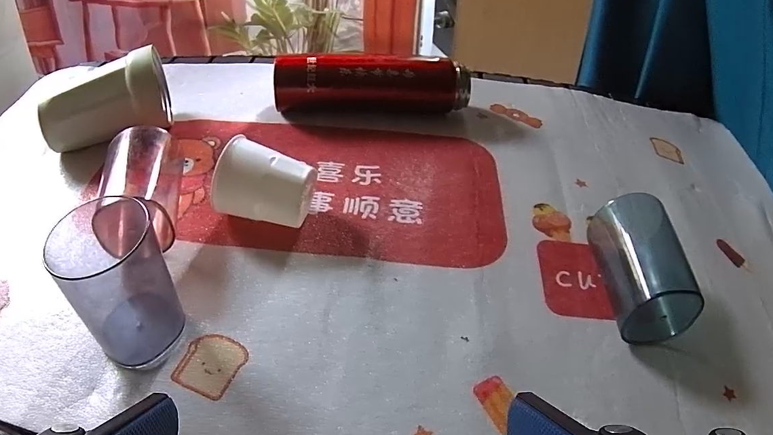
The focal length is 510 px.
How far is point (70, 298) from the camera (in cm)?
25.4
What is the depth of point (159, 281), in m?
0.28
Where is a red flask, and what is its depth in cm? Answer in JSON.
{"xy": [370, 83], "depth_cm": 47.0}
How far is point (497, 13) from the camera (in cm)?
76.5
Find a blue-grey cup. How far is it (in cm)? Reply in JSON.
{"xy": [642, 268], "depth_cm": 29.3}
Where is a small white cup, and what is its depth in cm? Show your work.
Pixel: (262, 187)
Opposite edges: (213, 169), (312, 193)
Span in the image = √((312 − 213)² + (193 − 169)²) = 102 px
Real span ≈ 7.4 cm
Depth = focal length × real span / span in the image = 510 × 7.4 / 102 = 37.0 cm
